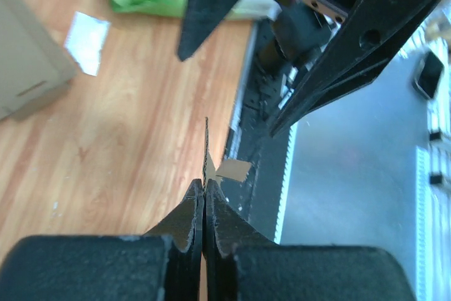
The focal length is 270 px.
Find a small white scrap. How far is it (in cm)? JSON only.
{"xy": [88, 31], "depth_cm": 40.8}
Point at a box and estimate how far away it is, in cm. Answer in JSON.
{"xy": [5, 71], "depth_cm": 35.3}
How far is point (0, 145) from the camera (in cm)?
33.9
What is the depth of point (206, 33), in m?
0.204
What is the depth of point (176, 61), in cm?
45.3
